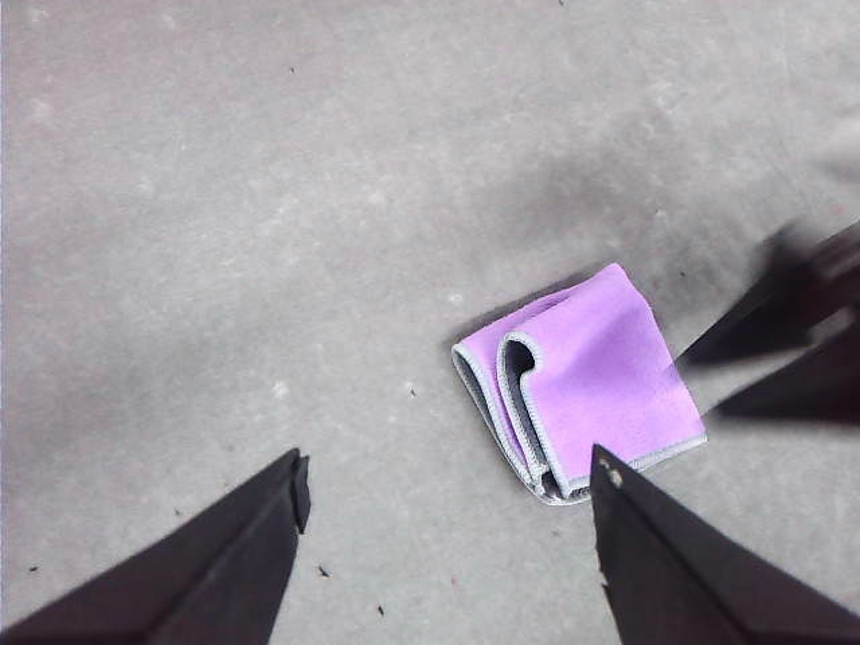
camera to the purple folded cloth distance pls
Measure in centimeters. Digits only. 39.4
